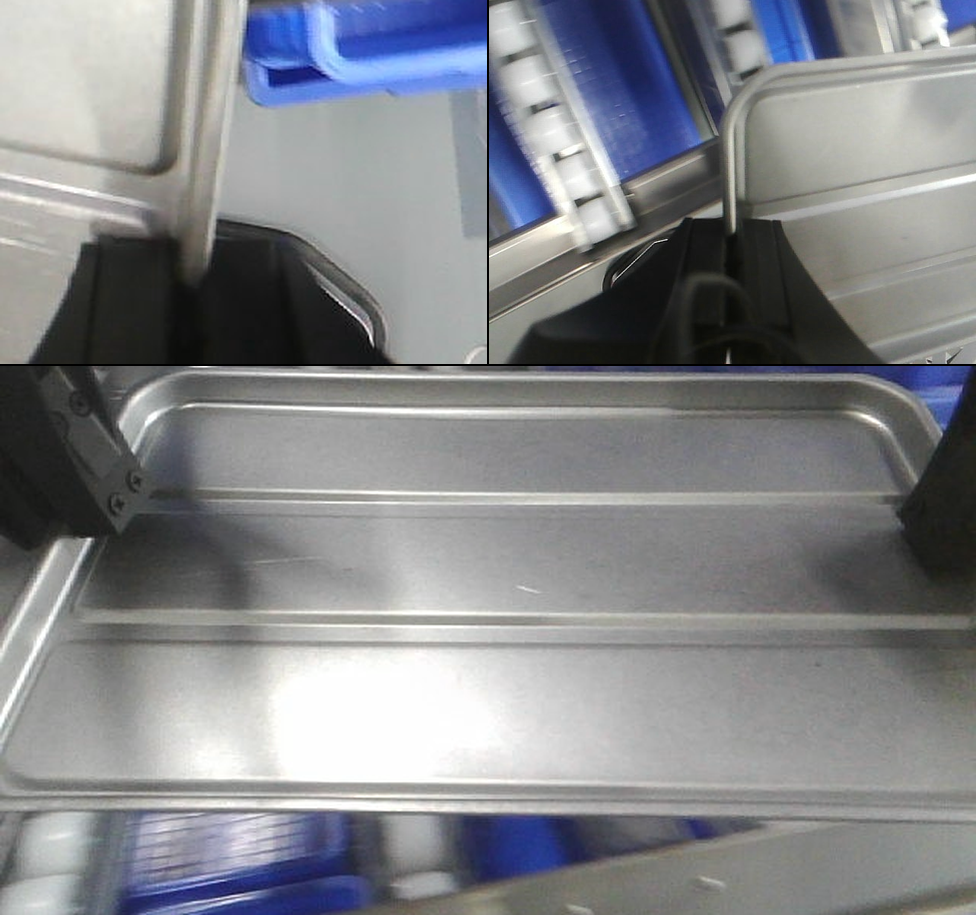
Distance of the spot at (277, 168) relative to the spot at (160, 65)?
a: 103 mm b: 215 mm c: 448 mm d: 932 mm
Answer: d
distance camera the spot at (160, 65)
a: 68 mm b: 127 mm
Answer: b
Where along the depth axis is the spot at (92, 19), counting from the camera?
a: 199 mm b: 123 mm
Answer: b
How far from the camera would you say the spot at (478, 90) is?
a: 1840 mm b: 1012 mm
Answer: b
